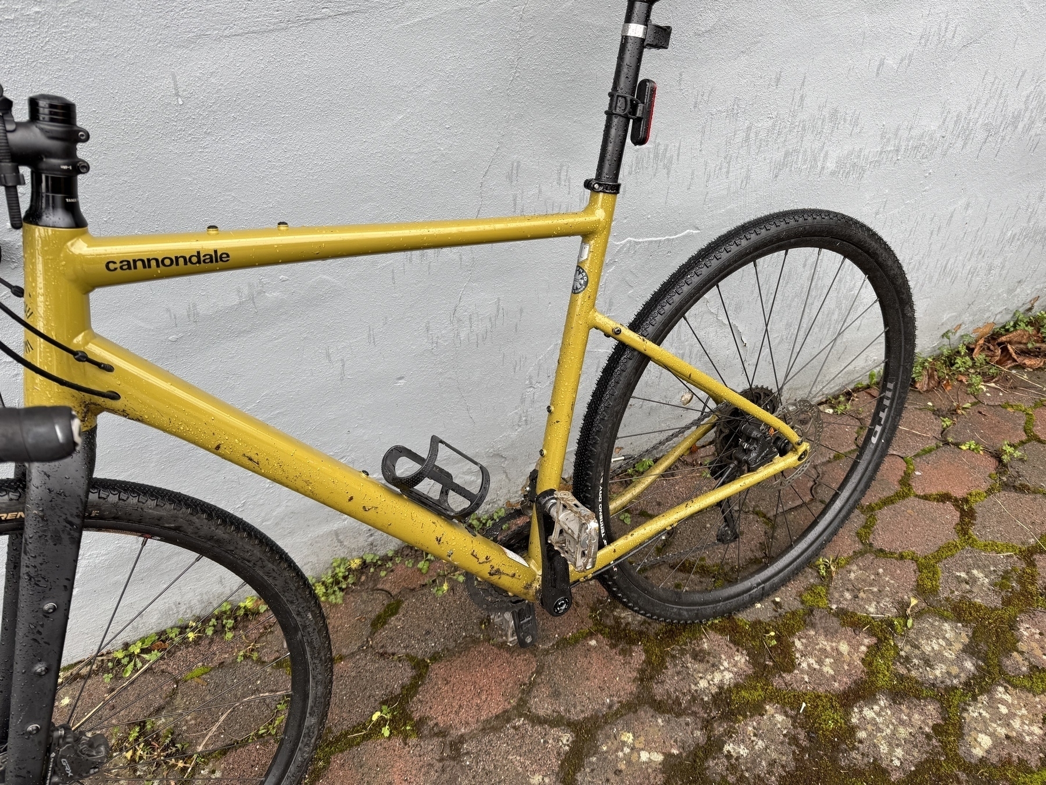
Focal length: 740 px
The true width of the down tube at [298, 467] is 54 mm.
